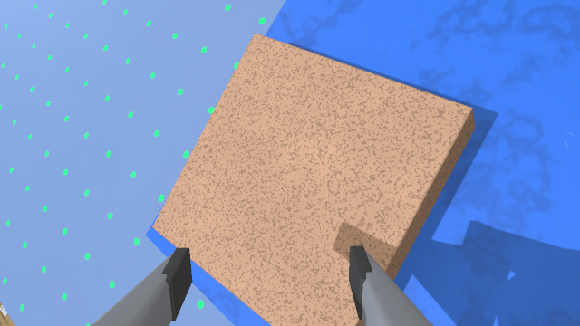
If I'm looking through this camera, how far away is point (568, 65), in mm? Its depth is about 248 mm.
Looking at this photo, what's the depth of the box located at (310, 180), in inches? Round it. It's about 10 in away.
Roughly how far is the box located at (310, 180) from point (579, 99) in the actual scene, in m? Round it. Straight line: 0.17 m.
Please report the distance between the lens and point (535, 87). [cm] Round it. It's about 25 cm away.
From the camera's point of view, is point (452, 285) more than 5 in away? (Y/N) Y
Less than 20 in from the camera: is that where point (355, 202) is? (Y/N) Y
